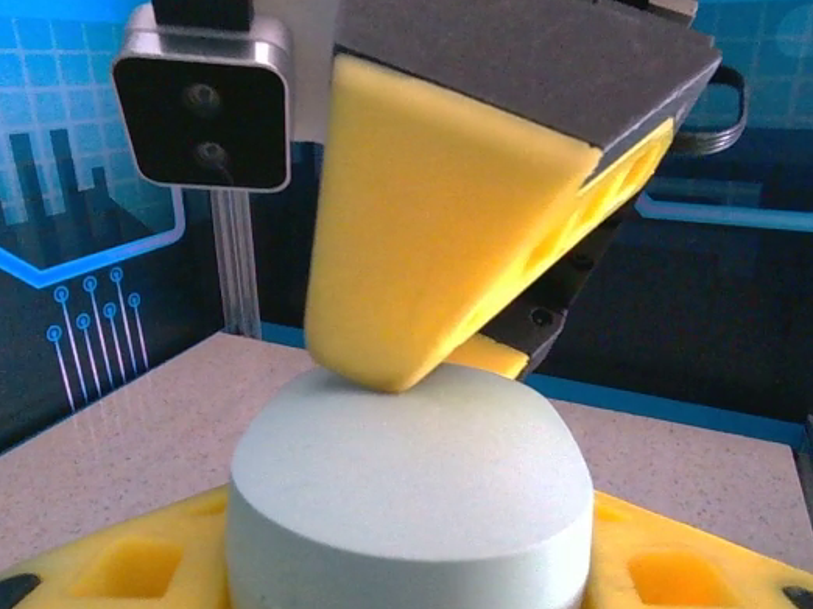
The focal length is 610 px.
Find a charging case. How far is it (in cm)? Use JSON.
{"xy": [407, 516], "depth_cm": 5.7}
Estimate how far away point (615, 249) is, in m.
0.662
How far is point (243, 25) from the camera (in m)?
0.141
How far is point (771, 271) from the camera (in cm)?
60.3
